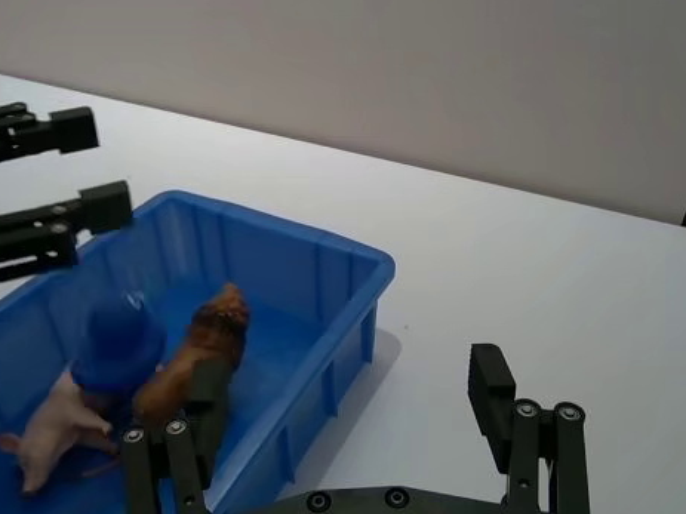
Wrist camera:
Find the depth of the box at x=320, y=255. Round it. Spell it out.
Thirty-six centimetres
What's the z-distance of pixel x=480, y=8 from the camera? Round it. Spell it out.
Forty-seven centimetres
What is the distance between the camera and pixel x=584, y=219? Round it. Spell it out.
Fifty centimetres
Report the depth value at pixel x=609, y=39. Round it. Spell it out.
Forty-five centimetres
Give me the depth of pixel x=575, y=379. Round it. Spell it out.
Thirty-seven centimetres
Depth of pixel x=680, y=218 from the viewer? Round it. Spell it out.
Fifty centimetres
